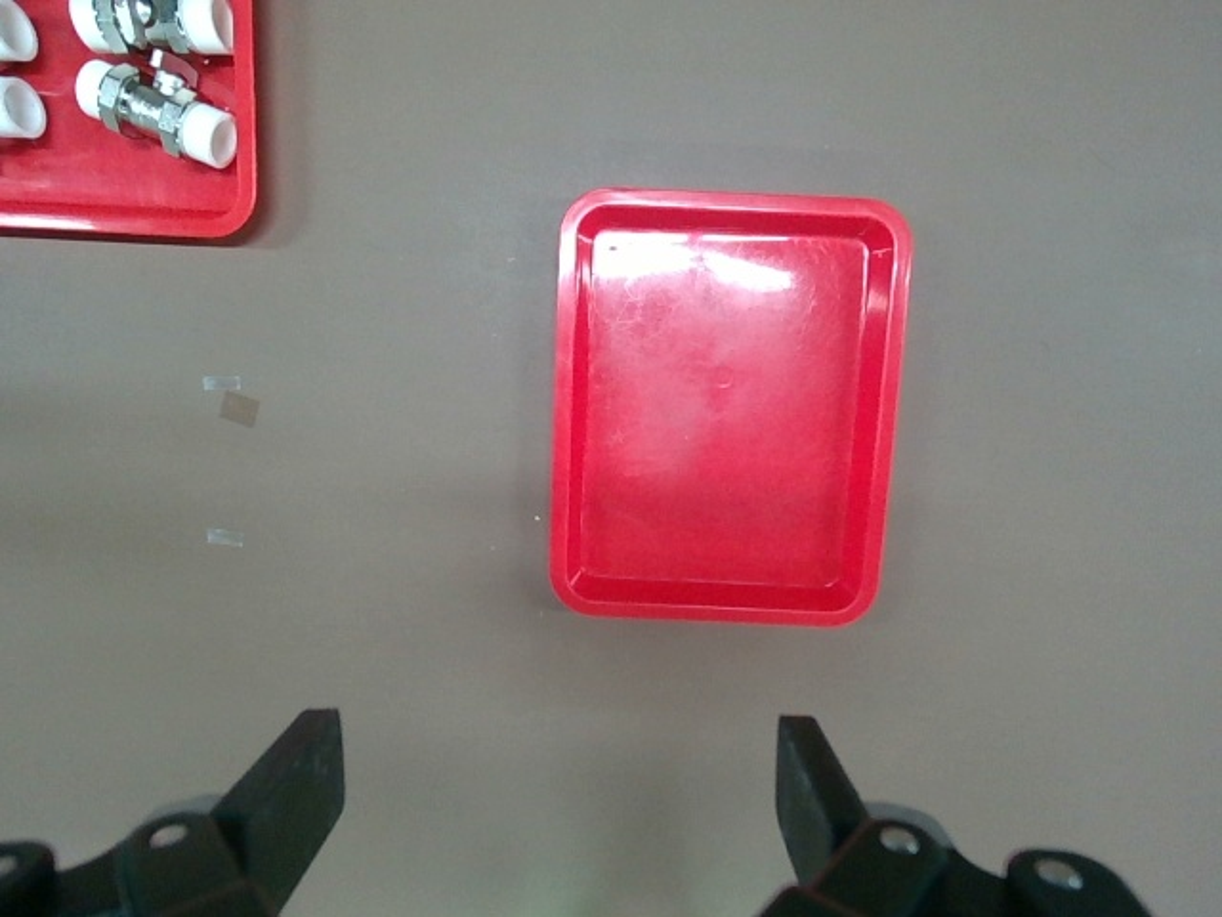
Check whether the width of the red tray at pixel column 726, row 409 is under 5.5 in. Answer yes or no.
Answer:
no
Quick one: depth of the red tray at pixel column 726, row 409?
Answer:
around 23.6 in
